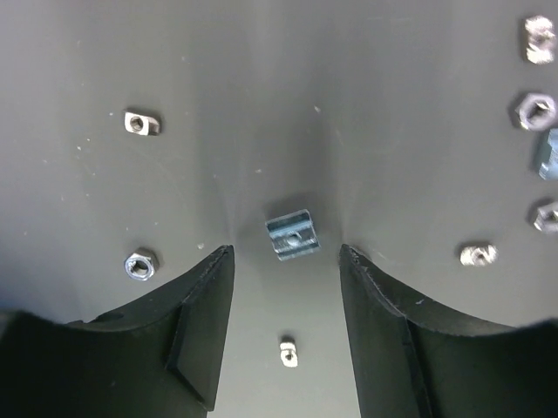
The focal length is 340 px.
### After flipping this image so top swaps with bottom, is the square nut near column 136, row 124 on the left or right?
Left.

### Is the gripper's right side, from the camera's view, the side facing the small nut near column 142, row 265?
No.

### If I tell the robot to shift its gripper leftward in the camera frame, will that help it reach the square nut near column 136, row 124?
Yes.

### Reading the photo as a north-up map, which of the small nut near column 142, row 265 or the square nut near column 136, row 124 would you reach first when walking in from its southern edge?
The small nut.

